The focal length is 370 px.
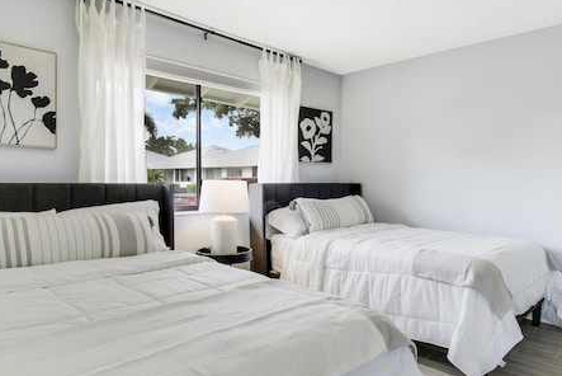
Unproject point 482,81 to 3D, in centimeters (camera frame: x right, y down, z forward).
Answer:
(190, -100, 341)

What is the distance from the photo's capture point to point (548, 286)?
294 centimetres

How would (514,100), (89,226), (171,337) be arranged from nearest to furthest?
1. (171,337)
2. (89,226)
3. (514,100)

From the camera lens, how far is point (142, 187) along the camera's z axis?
2.69m

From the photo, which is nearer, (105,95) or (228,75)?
(105,95)

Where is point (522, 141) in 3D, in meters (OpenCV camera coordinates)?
(2.12, -0.41, 3.19)

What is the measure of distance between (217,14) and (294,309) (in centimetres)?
240

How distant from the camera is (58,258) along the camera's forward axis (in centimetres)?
191

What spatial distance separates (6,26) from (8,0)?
16 centimetres

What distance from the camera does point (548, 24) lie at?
296cm

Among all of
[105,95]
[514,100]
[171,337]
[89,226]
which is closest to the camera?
[171,337]

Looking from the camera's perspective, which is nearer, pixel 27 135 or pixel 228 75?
pixel 27 135

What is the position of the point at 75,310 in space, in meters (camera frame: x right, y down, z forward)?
(-0.72, 0.43, 1.33)

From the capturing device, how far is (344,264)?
2832 mm

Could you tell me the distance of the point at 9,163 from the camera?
7.55 ft

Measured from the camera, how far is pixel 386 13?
9.10 feet

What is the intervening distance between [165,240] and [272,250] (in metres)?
1.03

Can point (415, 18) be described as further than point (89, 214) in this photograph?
Yes

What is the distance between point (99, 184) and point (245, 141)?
1.62 metres

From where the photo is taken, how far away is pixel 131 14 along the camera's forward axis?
2.69m

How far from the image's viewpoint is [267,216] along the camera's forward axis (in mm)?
3472

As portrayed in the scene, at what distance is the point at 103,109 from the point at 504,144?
3.34 meters

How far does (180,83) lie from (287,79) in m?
1.13
